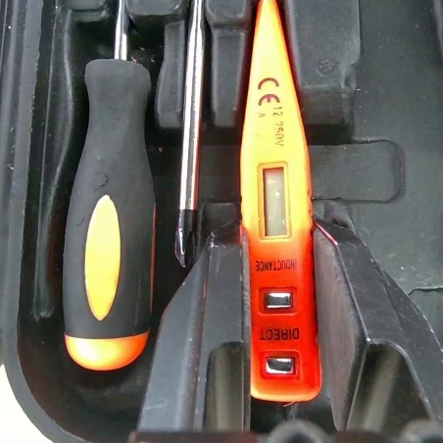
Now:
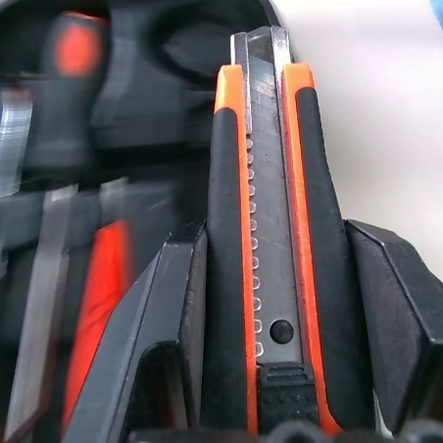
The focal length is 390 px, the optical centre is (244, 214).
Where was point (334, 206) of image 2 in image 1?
on the gripper
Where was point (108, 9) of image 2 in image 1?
out of view
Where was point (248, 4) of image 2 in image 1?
out of view
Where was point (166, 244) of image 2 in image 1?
on the gripper
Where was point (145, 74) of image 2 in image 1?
out of view
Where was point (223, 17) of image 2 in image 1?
out of view
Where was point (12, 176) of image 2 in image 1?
out of view
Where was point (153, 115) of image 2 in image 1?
out of view
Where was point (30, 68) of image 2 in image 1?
out of view
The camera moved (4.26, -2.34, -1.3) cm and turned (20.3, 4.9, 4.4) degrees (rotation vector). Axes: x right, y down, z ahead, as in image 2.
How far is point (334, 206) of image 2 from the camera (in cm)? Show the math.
In image 1: it moves with the camera, so can't triangulate
Estimated depth ≈ 9.2 cm
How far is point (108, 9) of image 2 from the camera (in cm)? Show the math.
In image 1: out of view, so can't triangulate
Estimated depth ≈ 18.2 cm
